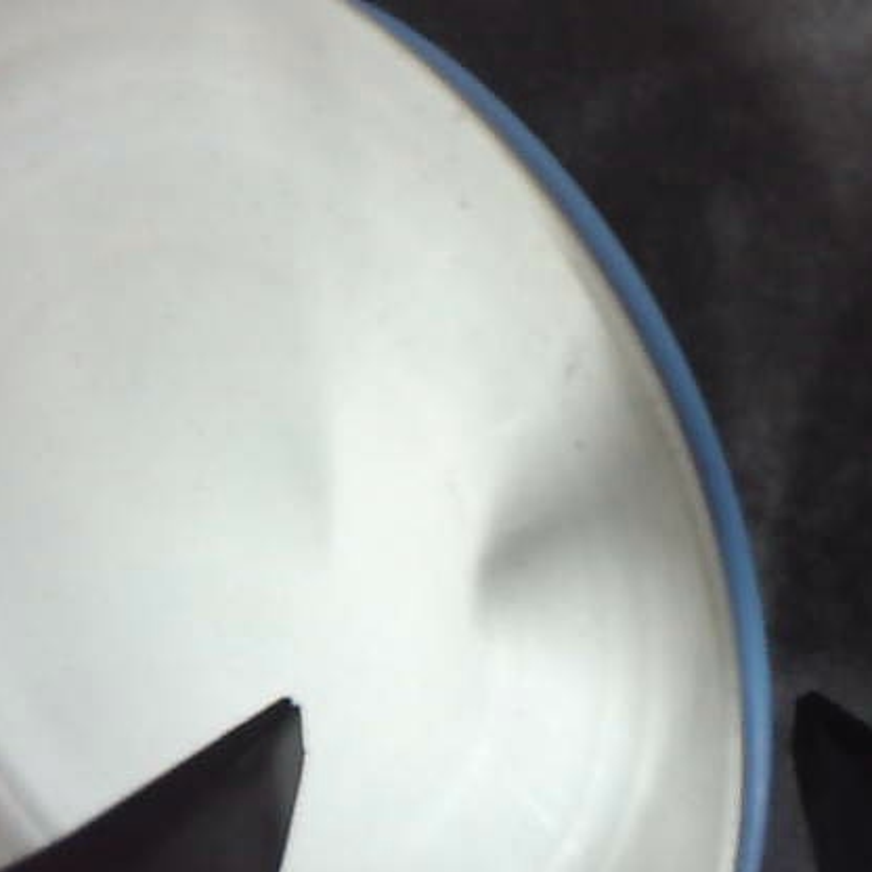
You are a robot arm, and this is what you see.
end effector aim correction toward the white plate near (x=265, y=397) = 47 millimeters to the left; 32 millimeters up
forward distance from the gripper tips along the gripper's pointing direction to the white plate = 47 millimeters
